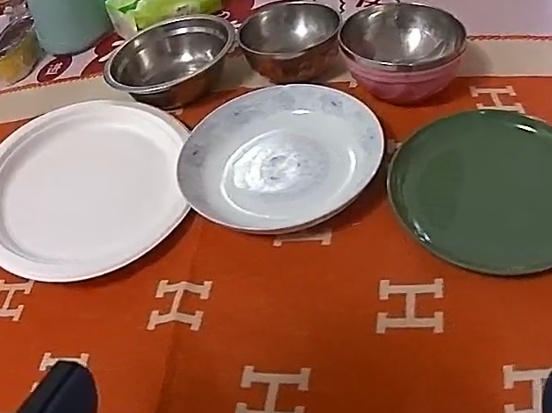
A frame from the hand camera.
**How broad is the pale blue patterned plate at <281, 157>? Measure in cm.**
roughly 17.9 cm

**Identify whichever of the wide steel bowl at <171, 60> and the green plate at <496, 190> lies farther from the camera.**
That's the wide steel bowl.

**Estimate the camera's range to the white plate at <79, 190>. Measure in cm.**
It's about 47.4 cm away.

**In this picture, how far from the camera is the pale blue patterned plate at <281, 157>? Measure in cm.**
About 47.8 cm from the camera.

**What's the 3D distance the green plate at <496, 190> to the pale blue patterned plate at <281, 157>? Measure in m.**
roughly 0.190 m

